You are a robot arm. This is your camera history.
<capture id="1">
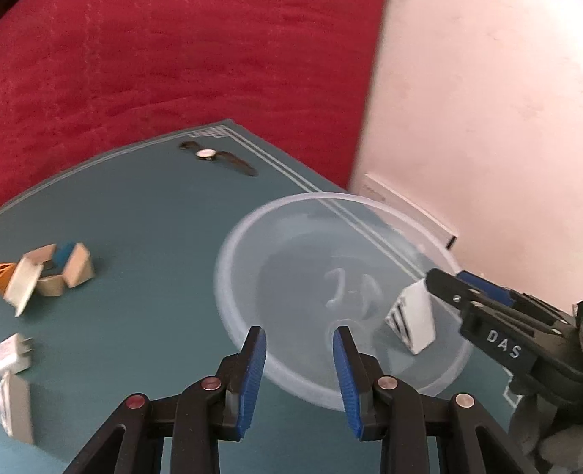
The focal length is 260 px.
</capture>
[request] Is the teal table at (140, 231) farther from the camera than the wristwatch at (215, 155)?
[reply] no
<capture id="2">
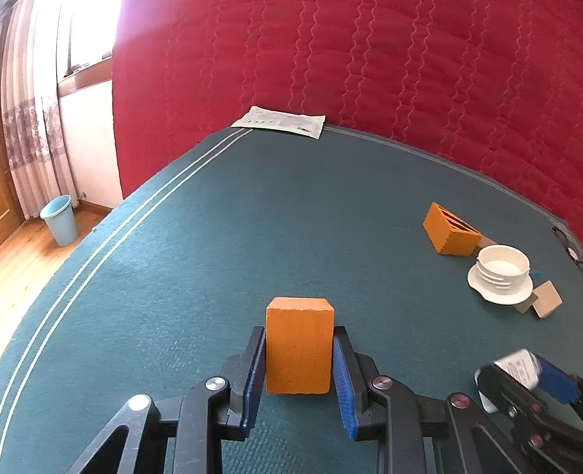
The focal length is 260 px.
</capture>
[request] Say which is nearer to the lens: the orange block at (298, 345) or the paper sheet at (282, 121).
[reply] orange block
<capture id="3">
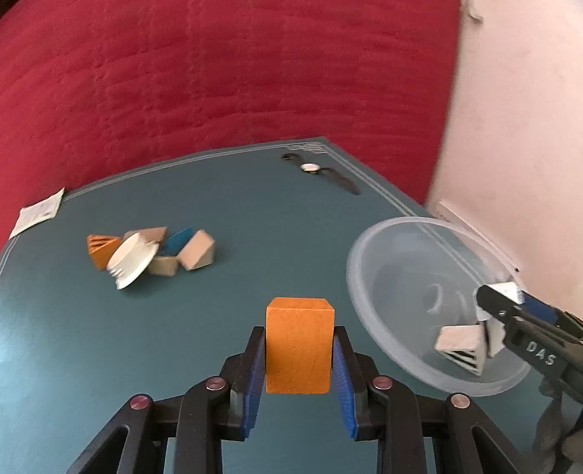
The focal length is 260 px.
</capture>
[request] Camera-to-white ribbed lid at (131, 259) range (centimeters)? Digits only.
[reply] 22.1
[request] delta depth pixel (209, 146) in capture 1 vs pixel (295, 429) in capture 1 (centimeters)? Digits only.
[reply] 30.5
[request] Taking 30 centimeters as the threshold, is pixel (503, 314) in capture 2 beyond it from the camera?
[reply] no
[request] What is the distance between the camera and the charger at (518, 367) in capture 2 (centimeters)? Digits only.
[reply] 9.8
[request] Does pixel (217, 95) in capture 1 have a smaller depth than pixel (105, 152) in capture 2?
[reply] yes
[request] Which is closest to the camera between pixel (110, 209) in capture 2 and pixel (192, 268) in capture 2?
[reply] pixel (192, 268) in capture 2
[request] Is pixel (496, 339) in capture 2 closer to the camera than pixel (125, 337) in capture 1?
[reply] yes
